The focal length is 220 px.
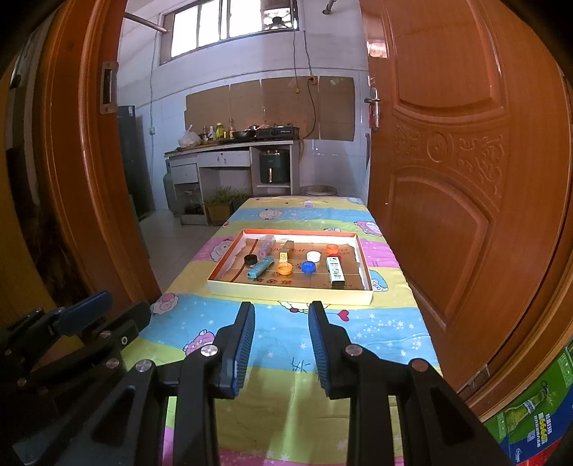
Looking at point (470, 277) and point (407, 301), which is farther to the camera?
point (470, 277)

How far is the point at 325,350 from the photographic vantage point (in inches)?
3.05

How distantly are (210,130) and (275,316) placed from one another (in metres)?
2.33

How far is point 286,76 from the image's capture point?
1.78 m

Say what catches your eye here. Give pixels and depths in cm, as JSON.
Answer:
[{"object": "white cap", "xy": [313, 255], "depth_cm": 48.9}, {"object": "white stick", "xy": [335, 271], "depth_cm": 41.9}, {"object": "counter", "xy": [387, 323], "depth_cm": 31.7}, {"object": "teal lighter", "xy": [260, 268], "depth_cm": 44.3}, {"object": "orange cap", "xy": [284, 268], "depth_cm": 45.8}, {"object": "tray", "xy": [289, 289], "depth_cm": 36.4}]

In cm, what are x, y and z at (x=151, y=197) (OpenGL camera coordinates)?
(-186.3, 52.7, -264.0)

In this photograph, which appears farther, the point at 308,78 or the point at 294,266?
the point at 308,78

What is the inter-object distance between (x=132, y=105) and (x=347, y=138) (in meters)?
2.53

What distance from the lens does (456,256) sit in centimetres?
49.6

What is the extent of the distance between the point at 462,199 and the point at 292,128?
1.36m

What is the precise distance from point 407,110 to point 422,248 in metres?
0.49

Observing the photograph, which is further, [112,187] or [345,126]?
[345,126]

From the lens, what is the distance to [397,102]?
64.4 centimetres

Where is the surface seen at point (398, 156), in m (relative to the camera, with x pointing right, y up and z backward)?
(0.417, 0.292, -0.724)

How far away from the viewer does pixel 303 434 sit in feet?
0.56

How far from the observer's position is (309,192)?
191.7 centimetres

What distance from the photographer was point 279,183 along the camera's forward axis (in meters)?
1.85

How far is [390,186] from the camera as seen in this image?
81.1 centimetres
